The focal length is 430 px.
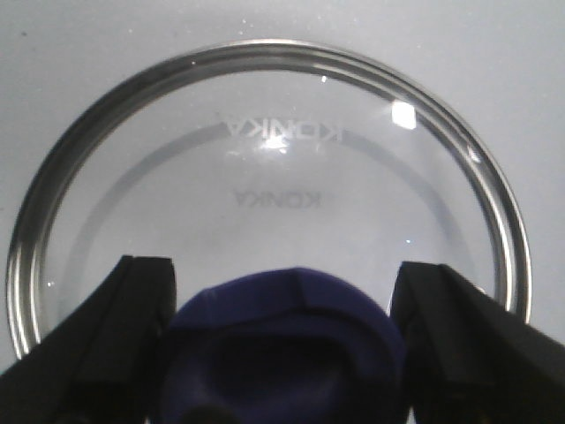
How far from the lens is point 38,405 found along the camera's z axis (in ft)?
0.222

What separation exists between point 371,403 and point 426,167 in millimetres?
105

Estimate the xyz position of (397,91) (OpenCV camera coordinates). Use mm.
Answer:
(43, -38, 163)

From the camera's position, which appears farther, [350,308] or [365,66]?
[365,66]

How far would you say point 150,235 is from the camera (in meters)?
0.172

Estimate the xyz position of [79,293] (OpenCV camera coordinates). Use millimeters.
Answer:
(-81, 39, 174)

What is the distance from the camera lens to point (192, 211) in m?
0.171

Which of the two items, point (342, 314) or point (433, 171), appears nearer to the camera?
point (342, 314)

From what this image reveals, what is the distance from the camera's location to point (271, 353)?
88mm

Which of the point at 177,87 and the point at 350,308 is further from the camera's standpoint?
the point at 177,87

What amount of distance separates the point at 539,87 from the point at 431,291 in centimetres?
11.2

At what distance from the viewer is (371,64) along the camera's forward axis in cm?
16.0

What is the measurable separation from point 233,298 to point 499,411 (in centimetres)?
5.3

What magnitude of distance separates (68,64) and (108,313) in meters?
0.111

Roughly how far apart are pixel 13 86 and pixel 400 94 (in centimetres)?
14.3

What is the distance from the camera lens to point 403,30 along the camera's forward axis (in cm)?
16.4

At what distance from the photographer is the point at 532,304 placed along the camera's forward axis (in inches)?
6.97

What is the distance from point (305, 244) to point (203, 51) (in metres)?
0.083

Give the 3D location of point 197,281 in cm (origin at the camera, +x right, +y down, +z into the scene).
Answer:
(-3.4, 3.5, 17.4)

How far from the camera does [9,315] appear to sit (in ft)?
0.507

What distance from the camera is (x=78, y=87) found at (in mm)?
163
